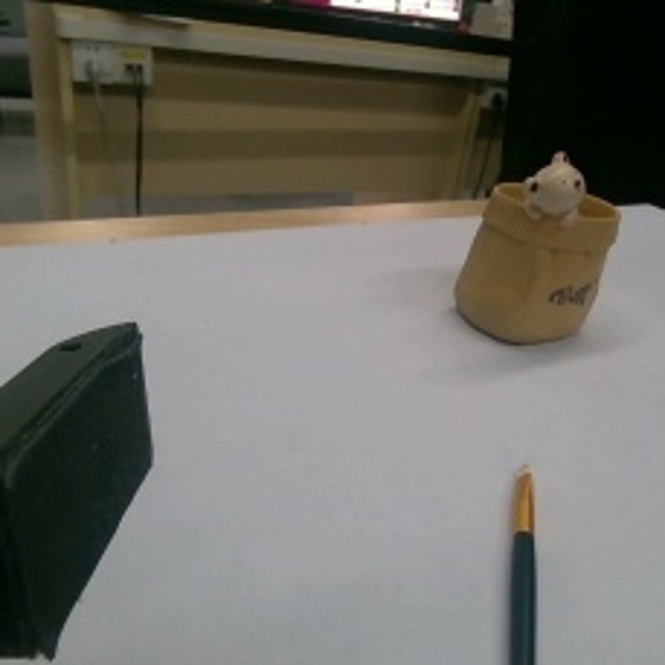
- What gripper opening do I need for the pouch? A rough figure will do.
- I'd estimate 0.07 m.
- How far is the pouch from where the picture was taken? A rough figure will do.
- The camera is 0.34 m from the pouch.
